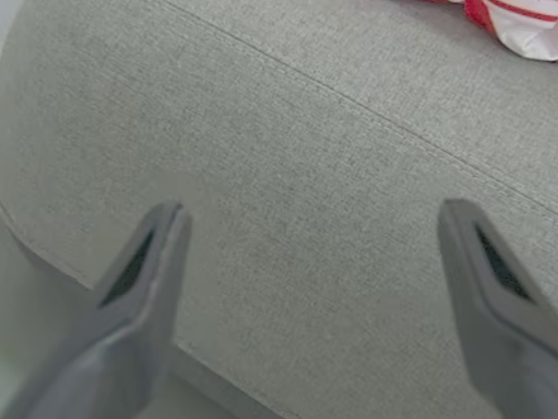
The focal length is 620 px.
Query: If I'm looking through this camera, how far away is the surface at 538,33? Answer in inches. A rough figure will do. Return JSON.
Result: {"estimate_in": 14}
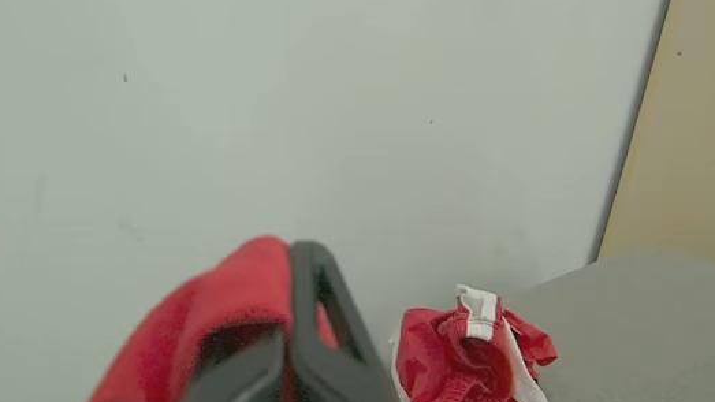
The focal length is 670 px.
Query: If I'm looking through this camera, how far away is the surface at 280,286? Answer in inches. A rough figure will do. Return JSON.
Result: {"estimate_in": 4}
